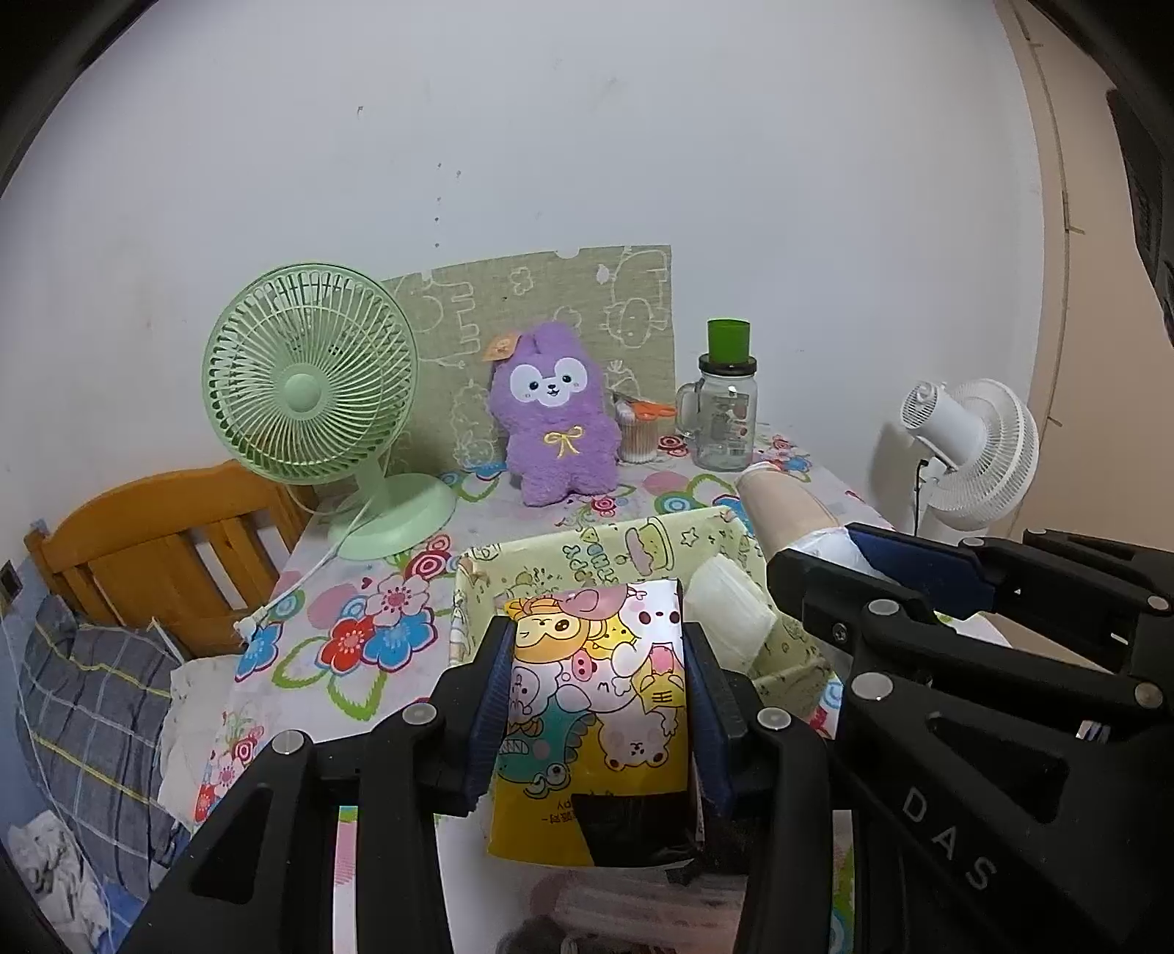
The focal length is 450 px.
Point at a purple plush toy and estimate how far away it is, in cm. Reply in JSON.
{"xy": [558, 419], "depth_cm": 50.0}
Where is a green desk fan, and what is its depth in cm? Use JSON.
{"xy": [316, 412], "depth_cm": 33.3}
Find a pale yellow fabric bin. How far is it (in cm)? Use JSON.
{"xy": [624, 555], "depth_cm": 31.6}
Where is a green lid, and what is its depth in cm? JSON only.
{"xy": [729, 341], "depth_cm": 47.7}
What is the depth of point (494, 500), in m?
0.55
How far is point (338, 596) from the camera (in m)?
0.41
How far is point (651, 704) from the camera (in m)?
0.10
